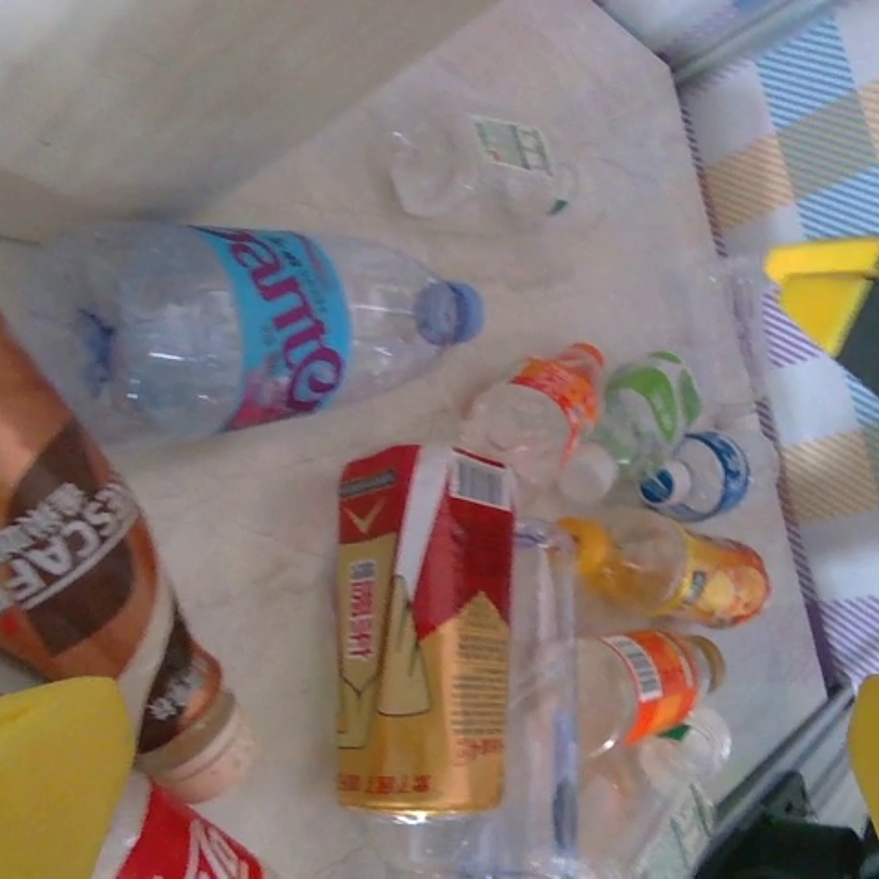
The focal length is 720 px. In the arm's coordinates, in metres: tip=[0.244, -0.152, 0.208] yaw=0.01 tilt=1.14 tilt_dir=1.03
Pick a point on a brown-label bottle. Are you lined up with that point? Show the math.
Brown-label bottle: at (54, 550)
Going straight down, the gripper lands at: (2, 746)
Offset right in the picture ≈ -0.016 m (measured in the arm's xy plane; from this camera angle, the point appears right of the landing spot)
Offset up in the picture ≈ 0.044 m
Picture right, in the arm's axes = (cos(yaw), sin(yaw)) = (cos(0.01), sin(0.01)) = (1.000, 0.010)
Picture up, in the arm's axes = (-sin(yaw), cos(yaw)) = (-0.010, 1.000)
Move = offset right × picture right + offset up × picture up = -0.016 × (1.000, 0.010) + 0.044 × (-0.010, 1.000) = (-0.016, 0.044) m
Target = tip + move = (0.244, -0.152) + (-0.016, 0.044) = (0.228, -0.108) m
Length of the move = √((-0.016)² + 0.044²) = 0.047 m
Lined up (within 0.02 m)? 0.047 ≥ 0.02, so no
